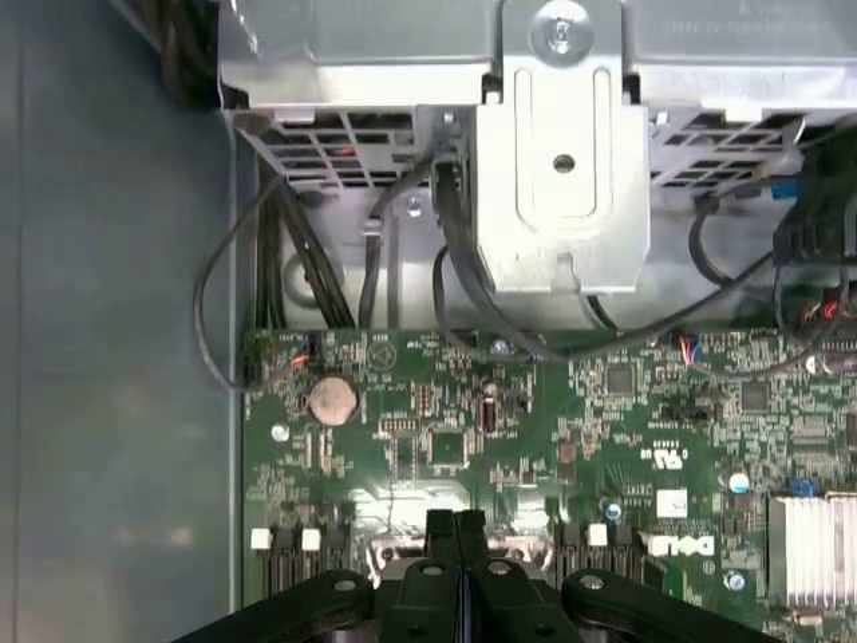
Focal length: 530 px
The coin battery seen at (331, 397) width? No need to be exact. 2 cm
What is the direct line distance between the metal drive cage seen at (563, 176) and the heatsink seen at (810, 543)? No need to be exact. 19 cm
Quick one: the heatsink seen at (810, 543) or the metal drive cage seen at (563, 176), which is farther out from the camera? the heatsink
